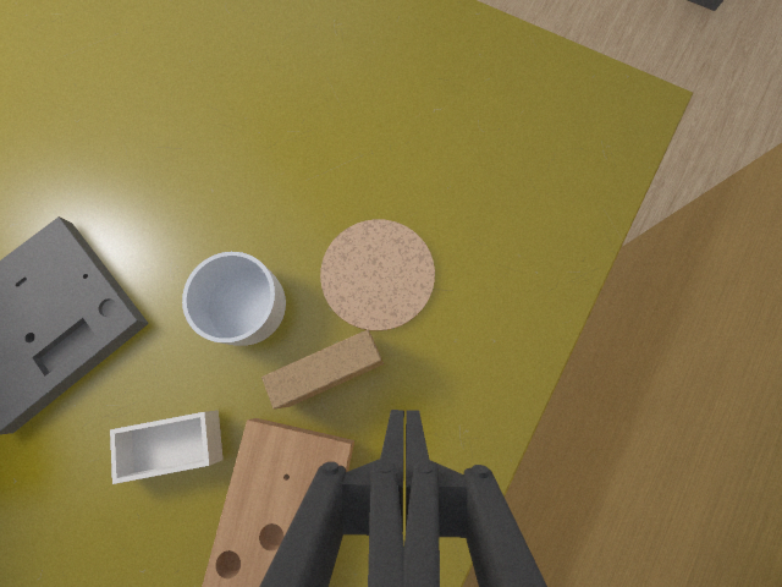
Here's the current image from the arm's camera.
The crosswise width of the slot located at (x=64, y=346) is 0.020 m.
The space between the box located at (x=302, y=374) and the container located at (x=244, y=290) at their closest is 0.034 m.
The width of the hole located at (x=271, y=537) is 0.018 m.
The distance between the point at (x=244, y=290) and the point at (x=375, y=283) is 0.114 m.
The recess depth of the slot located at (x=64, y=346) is 0.008 m.
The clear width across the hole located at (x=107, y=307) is 0.015 m.
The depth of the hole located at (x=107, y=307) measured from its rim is 0.004 m.
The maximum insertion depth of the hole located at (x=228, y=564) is 0.015 m.
